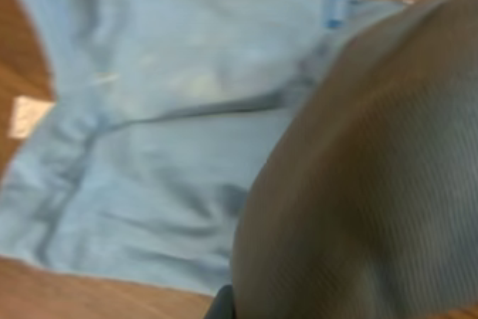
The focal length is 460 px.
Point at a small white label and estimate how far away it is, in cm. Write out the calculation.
Location: (31, 108)
Edges: (27, 136), (34, 100)
Size in pixels = √((34 - 27)² + (136 - 100)²) = 37 px
Actual size ≈ 2.4 cm
Depth = focal length × actual size / size in pixels = 460 × 2.4 / 37 = 29.8 cm
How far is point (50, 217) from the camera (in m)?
0.29
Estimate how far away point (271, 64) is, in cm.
26.9
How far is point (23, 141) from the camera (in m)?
0.29
